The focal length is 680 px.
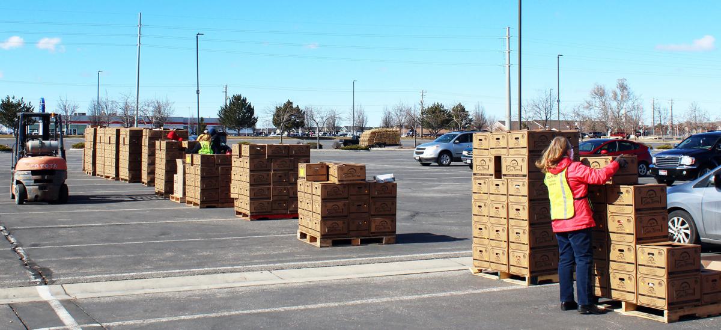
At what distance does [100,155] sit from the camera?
28.8m

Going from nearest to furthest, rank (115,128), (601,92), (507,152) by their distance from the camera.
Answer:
(507,152) < (115,128) < (601,92)

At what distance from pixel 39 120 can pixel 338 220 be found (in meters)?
11.5

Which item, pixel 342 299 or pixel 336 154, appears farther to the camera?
pixel 336 154

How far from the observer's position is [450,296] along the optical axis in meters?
8.29

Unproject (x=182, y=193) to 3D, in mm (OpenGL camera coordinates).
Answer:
(-4849, -788, -18703)

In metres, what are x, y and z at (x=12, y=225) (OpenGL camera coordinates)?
(-7.11, -1.24, -14.00)

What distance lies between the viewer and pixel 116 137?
1062 inches

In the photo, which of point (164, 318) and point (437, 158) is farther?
point (437, 158)

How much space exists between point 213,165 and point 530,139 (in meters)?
10.6

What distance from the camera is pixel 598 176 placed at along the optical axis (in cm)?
714

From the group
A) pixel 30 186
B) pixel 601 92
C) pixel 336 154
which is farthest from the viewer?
pixel 601 92

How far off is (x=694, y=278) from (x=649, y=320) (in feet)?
2.06

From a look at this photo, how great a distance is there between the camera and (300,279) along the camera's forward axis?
9.39 meters

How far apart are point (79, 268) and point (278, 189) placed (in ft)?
19.6

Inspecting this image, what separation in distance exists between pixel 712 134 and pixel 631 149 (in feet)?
13.8

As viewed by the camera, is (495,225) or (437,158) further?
(437,158)

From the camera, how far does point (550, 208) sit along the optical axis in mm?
8055

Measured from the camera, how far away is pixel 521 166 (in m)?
8.56

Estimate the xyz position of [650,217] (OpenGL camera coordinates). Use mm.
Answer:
(3130, -571, -7395)

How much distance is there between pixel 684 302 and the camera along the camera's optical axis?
701 centimetres

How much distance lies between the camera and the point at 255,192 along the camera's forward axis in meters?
15.1

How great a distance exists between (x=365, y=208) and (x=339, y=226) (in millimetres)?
566
